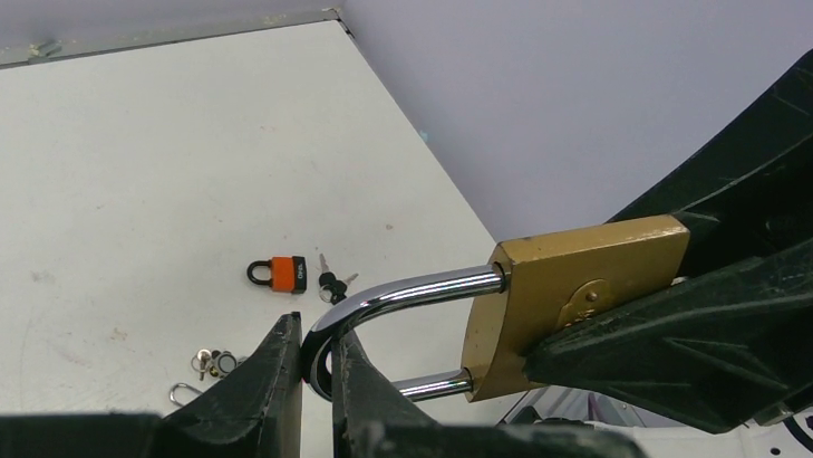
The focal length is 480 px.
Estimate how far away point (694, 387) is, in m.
0.15
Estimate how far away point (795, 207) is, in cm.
14.4
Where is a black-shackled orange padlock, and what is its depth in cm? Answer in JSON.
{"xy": [287, 279], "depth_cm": 59.4}
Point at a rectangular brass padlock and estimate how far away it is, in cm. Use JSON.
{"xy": [579, 270], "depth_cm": 12.0}
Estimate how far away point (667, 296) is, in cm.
12.5
